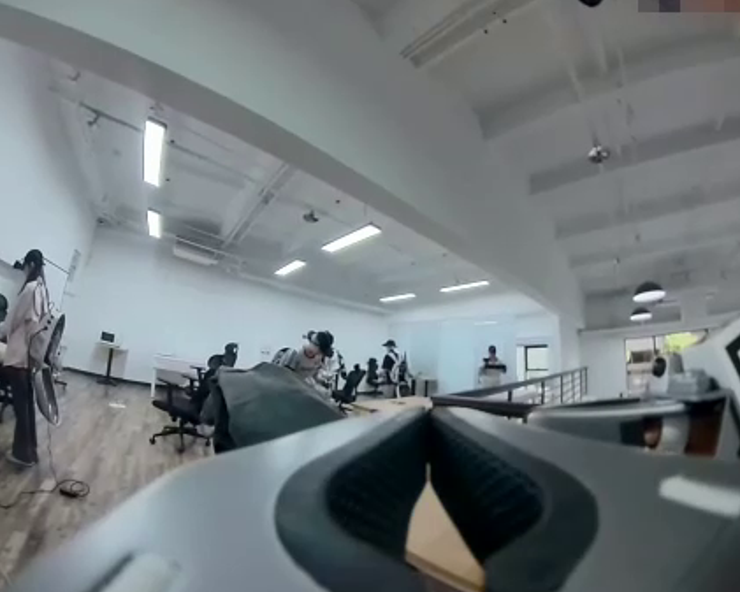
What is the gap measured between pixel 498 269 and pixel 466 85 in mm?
2055

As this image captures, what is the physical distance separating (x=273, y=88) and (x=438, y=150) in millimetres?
1406

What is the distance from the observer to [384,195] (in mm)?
1653

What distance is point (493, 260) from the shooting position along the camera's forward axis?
251.9 cm

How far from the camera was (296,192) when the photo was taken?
14.090 feet

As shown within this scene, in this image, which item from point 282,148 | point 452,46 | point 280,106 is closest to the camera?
point 280,106

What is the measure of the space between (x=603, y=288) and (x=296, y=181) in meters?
7.495

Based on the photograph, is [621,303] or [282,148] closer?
[282,148]

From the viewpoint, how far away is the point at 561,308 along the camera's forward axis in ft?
14.612

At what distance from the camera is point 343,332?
7.412 m

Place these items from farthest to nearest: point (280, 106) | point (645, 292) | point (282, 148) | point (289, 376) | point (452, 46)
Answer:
1. point (645, 292)
2. point (452, 46)
3. point (282, 148)
4. point (280, 106)
5. point (289, 376)

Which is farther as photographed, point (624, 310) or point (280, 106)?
point (624, 310)

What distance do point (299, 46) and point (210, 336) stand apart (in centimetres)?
634.5

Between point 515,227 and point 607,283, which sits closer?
point 515,227

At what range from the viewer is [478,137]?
8.290 ft

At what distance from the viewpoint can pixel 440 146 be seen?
202.0 centimetres

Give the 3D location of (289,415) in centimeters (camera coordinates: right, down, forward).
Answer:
(-16.9, 24.2, 52.2)

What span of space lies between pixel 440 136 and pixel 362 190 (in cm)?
106.4

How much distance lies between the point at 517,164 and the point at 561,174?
2.535ft

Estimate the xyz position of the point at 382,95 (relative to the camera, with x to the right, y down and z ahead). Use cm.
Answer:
(3.5, -142.7, 160.5)

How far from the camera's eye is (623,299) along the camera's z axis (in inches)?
192.31

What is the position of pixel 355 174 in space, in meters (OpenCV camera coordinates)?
(-0.099, -0.708, 1.473)

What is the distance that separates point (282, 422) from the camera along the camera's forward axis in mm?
505
